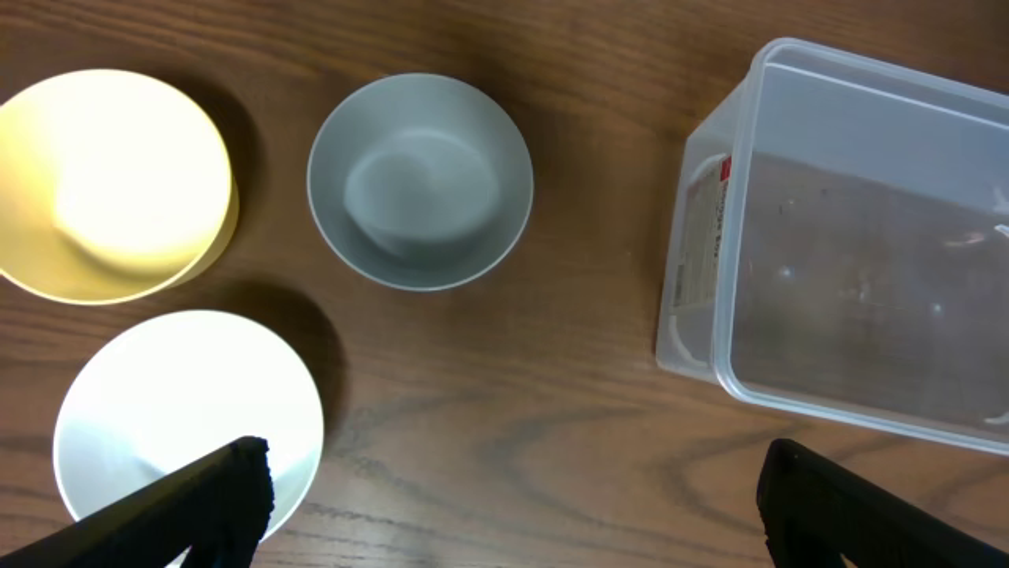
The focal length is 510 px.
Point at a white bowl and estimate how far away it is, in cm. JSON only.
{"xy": [197, 381], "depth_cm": 28.5}
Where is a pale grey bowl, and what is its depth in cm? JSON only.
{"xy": [418, 160], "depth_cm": 32.0}
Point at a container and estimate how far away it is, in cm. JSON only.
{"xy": [836, 297], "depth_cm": 35.2}
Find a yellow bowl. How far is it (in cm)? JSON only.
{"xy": [117, 188], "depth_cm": 29.3}
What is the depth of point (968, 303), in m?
0.367
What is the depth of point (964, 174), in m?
0.352
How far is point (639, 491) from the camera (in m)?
0.318
